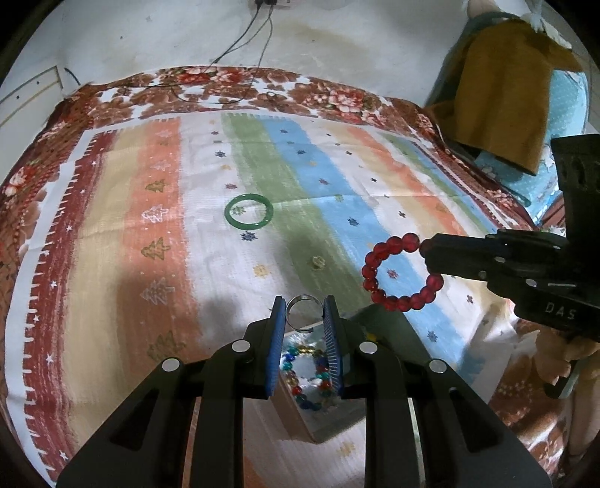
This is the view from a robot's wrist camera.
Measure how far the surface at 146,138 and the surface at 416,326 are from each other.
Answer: Around 66.0 cm.
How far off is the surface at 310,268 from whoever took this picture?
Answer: Around 31.1 cm.
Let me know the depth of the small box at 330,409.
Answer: Around 19.2 cm.
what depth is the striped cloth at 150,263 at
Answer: Around 24.1 cm.
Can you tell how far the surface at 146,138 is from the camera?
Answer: Around 40.4 cm.
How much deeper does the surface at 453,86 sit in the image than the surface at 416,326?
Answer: Around 66.9 cm.
